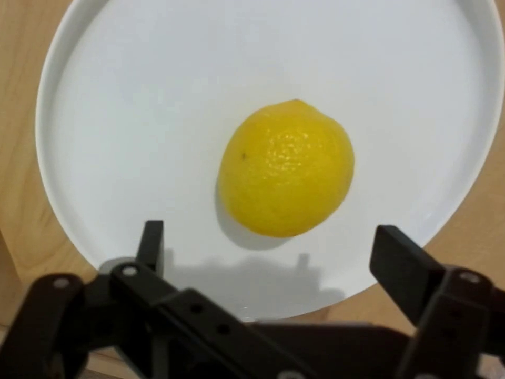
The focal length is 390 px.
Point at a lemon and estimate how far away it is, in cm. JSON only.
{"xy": [286, 168], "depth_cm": 18.2}
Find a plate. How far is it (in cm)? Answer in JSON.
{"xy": [147, 126], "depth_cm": 21.7}
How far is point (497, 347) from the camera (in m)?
0.11
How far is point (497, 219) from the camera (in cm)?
28.6
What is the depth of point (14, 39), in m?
0.20
